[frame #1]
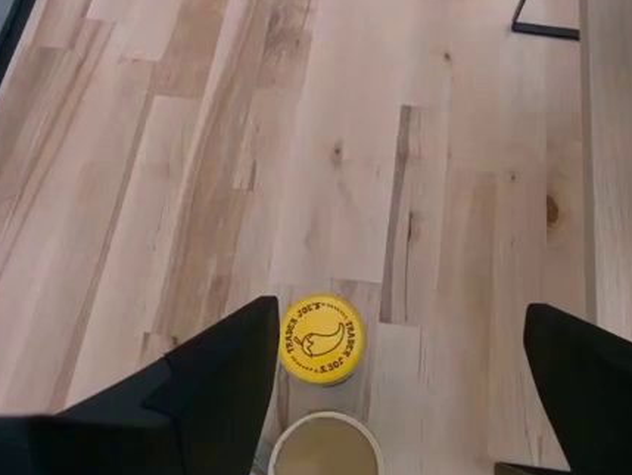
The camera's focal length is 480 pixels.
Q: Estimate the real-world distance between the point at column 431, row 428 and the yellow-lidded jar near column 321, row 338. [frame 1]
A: 6in
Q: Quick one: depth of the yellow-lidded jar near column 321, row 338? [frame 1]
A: 10in
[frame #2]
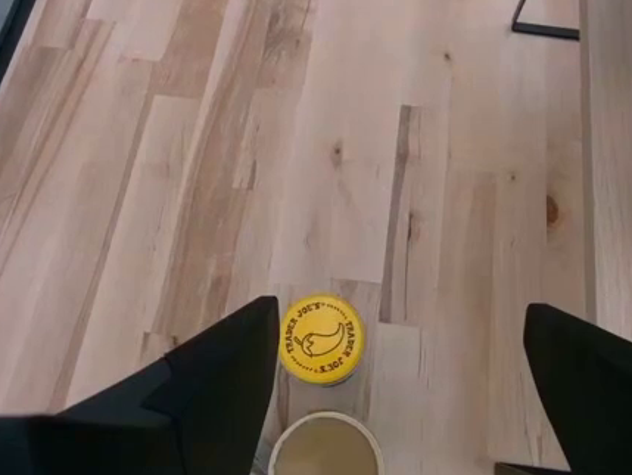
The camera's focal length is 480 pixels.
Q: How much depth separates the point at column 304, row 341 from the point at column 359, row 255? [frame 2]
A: 5in
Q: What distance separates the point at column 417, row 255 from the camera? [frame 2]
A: 15in
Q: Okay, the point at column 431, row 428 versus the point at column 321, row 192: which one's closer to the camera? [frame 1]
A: the point at column 431, row 428
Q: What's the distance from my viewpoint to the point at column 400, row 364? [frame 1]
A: 14in
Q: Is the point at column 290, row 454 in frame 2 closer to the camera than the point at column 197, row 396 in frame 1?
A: no
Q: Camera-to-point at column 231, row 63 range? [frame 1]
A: 18in
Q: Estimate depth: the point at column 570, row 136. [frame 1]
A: 16in
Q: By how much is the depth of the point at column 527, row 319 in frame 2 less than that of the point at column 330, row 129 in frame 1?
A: 13in
